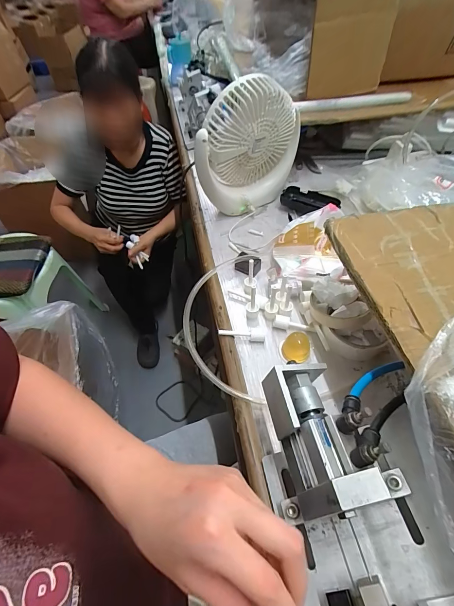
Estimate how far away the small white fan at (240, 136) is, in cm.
54.7
